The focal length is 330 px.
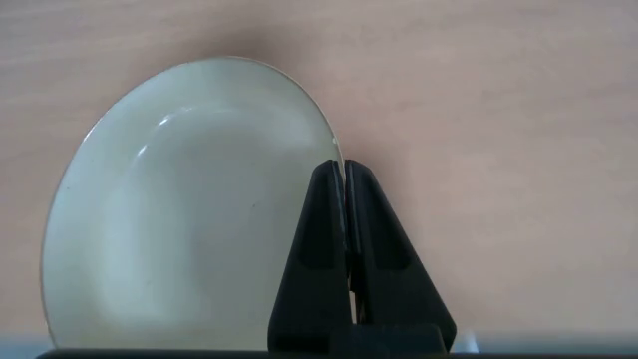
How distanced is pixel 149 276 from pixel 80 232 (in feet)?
0.134

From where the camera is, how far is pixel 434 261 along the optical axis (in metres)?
0.154

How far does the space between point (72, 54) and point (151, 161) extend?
0.135 m

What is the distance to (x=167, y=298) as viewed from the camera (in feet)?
0.517

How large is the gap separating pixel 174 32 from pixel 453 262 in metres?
0.229

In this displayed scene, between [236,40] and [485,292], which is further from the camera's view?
[236,40]

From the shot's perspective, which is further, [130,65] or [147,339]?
[130,65]

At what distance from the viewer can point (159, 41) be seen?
0.226 m

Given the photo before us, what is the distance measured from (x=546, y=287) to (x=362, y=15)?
0.595ft

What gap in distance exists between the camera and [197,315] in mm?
154

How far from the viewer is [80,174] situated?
165 millimetres

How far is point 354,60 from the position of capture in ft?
0.646

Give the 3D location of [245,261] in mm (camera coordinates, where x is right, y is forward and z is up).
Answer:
(-35, 159, -41)

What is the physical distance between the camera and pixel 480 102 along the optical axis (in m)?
0.177

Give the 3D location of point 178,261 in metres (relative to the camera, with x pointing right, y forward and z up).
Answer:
(-0.069, 0.163, -0.042)

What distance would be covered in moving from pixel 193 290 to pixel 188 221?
3.4 centimetres

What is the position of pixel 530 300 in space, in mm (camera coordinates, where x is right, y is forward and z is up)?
(95, 144, -55)

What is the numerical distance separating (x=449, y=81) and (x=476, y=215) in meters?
0.078

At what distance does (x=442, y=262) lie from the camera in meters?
0.154

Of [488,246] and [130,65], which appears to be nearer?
[488,246]

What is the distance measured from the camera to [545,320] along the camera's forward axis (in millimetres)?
141
